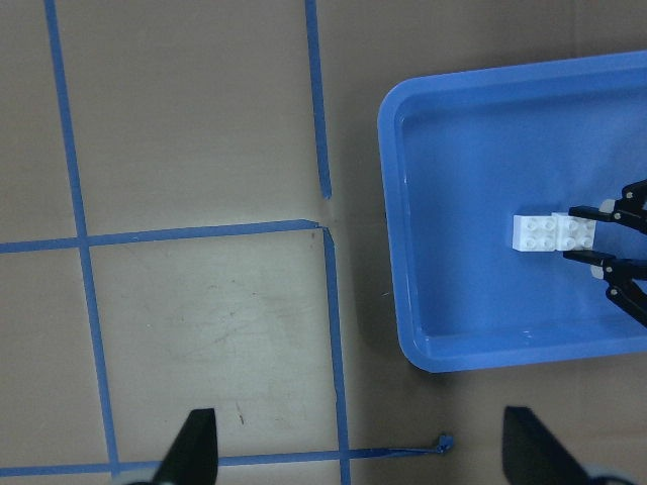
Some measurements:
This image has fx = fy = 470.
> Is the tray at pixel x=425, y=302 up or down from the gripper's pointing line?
down
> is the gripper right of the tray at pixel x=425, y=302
no
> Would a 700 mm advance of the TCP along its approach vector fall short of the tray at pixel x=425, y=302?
no
